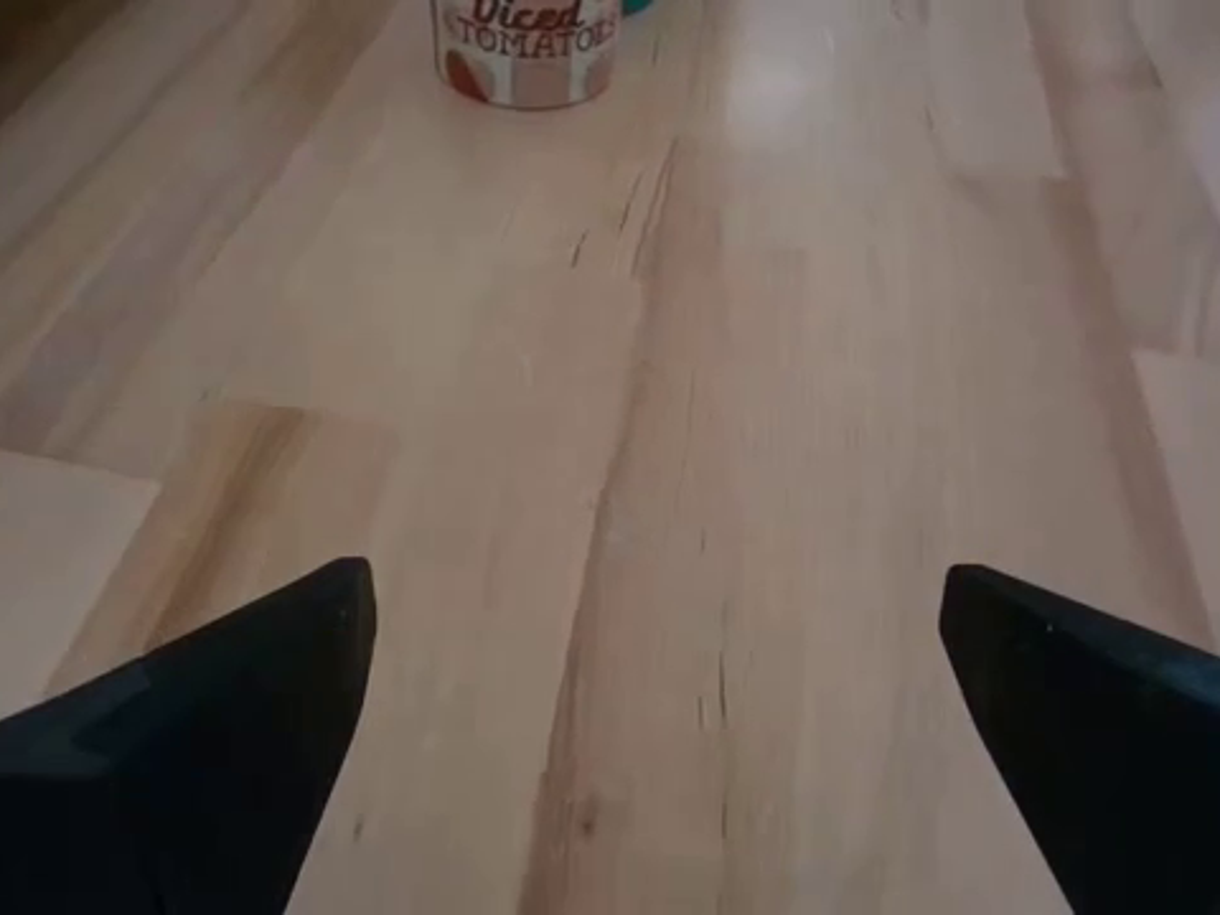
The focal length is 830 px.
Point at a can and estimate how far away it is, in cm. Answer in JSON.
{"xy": [522, 49], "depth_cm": 25.7}
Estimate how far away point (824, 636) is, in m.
0.175
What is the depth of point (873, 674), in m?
0.171
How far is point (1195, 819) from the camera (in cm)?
7.0
